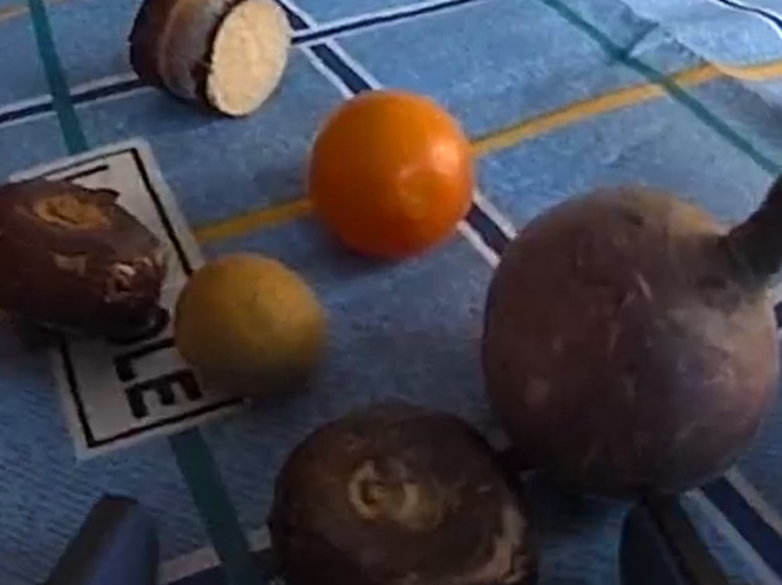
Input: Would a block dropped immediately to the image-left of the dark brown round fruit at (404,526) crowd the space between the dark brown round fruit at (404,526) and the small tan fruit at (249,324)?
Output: yes
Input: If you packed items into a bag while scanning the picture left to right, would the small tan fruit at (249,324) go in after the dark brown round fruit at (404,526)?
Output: no
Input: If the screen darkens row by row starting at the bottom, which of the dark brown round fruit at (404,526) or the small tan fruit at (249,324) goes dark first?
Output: the dark brown round fruit
